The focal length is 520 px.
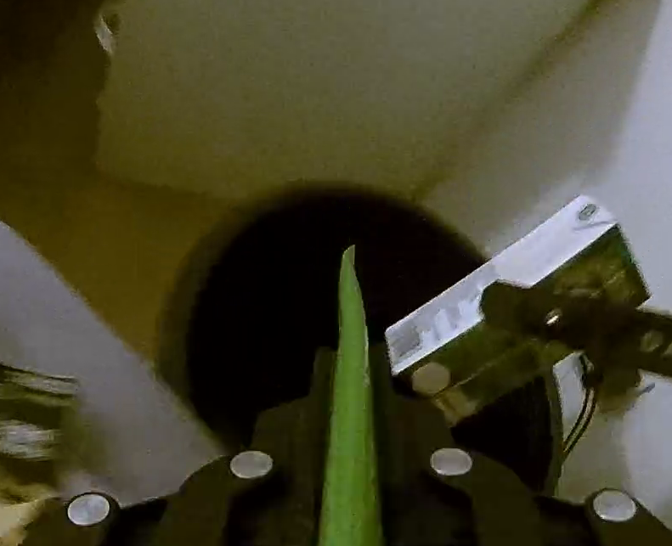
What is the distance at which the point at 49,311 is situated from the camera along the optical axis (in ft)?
0.539

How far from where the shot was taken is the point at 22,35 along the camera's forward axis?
867 mm

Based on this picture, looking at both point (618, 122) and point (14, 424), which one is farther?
point (618, 122)

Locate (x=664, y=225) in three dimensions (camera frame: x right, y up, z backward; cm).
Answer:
(37.1, 4.8, -50.8)

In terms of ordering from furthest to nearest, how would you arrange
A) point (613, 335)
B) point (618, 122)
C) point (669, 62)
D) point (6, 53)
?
point (6, 53) → point (618, 122) → point (669, 62) → point (613, 335)

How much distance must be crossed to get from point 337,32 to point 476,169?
0.334m

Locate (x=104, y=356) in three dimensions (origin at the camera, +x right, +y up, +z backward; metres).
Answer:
(-0.080, -0.030, -0.168)

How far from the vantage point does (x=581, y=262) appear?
195 mm

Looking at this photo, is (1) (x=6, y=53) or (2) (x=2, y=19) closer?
(2) (x=2, y=19)

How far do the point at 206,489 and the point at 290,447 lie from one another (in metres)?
0.020

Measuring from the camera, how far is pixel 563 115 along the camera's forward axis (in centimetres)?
66.2

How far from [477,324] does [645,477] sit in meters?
0.434

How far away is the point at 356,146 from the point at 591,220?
0.663m

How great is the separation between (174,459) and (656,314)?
164mm

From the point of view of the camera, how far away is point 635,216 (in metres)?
0.547

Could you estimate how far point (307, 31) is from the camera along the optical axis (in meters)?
0.625

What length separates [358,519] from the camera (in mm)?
76

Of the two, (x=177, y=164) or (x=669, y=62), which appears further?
(x=177, y=164)

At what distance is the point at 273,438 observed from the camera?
0.098 metres

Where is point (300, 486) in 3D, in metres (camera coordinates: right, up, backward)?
(-0.006, -0.037, -0.086)

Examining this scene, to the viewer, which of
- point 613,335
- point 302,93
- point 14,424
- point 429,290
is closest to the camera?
point 14,424

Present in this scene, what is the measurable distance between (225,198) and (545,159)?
0.545 meters

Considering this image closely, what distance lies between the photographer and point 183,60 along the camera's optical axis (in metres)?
0.644
